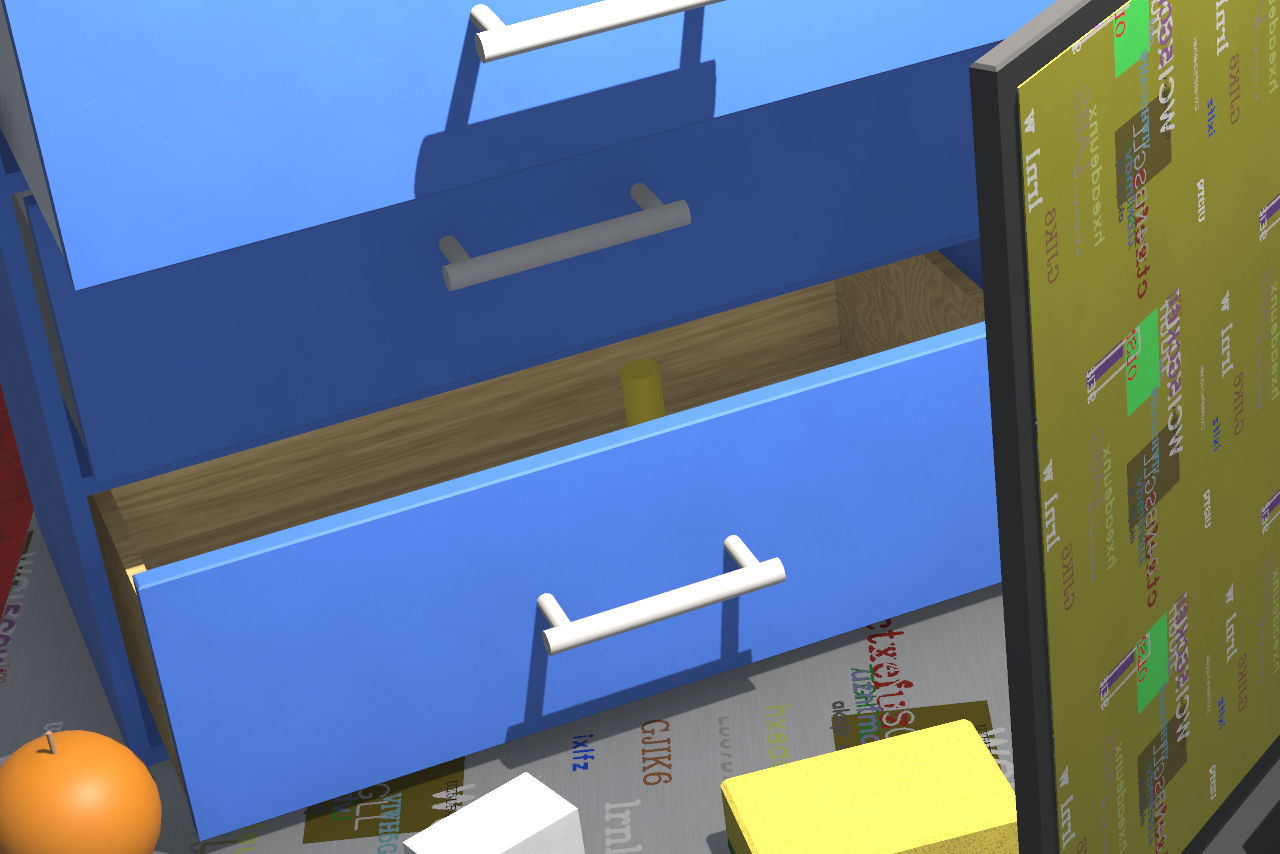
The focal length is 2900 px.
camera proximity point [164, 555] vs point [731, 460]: Point [731, 460].
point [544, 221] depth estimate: 123 centimeters.
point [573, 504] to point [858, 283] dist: 31 centimeters.
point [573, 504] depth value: 122 centimeters.
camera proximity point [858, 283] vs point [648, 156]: Point [648, 156].
